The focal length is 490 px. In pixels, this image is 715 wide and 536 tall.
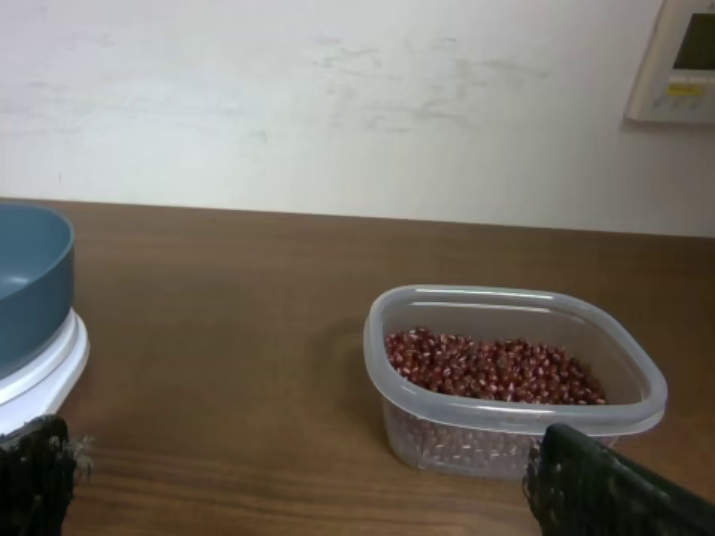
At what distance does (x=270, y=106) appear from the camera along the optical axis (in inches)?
22.04

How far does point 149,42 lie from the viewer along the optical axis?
20.44 inches

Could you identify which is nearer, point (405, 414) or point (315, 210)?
point (405, 414)

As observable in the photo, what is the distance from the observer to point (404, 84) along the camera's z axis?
55.5 centimetres

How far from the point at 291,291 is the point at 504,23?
36.4 centimetres

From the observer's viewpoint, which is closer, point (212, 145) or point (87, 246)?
point (87, 246)

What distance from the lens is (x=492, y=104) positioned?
57.1cm

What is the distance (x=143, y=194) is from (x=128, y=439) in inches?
15.78

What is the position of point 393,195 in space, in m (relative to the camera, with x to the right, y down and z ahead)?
(0.045, -0.092, 0.622)

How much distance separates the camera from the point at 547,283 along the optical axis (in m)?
0.521

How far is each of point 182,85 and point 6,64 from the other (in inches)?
8.19

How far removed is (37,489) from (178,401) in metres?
0.261

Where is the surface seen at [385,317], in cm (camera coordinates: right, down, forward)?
(1.7, 3.2, 31.7)

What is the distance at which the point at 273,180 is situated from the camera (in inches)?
23.87

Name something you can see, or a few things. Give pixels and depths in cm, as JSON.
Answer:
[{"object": "tub", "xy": [434, 432], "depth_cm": 26.7}]

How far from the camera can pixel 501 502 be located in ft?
0.938

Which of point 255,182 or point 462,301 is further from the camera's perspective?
point 255,182

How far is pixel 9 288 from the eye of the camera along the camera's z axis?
34.3 centimetres
